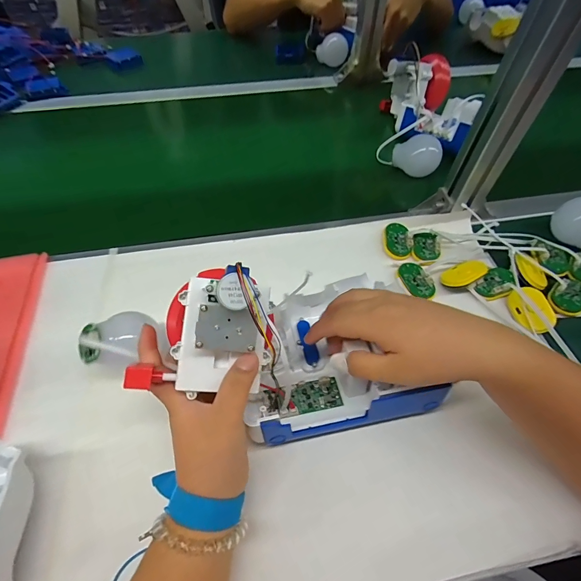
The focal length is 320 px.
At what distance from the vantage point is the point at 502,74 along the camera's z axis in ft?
1.062

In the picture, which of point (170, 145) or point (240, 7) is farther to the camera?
point (170, 145)

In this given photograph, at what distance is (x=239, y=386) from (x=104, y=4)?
2108 millimetres

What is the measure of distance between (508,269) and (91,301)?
500 millimetres

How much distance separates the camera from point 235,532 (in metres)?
0.222

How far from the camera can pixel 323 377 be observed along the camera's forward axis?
314 millimetres

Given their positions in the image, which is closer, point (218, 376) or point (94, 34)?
point (218, 376)

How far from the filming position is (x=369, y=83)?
70.5 cm

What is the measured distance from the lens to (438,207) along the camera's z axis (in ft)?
1.446

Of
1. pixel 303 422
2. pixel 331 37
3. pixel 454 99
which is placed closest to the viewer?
pixel 303 422

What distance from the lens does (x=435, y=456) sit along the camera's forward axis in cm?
30.4

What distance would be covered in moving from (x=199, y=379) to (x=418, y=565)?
10.11 inches

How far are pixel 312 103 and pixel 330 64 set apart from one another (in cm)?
25.2

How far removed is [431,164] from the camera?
496 mm

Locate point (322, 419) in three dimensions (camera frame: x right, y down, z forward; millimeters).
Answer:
(28, 114, 286)

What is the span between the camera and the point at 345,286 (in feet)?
1.159

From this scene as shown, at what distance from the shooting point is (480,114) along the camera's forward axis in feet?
1.183

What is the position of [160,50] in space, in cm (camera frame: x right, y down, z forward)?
(-45.1, -83.3, 112.3)

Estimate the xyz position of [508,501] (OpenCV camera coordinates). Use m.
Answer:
(0.185, 0.180, 0.275)

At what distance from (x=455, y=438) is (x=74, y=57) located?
1070 millimetres

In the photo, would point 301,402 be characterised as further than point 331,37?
No

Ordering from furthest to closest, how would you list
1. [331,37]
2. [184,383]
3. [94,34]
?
[94,34]
[331,37]
[184,383]

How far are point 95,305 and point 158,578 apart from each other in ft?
0.933
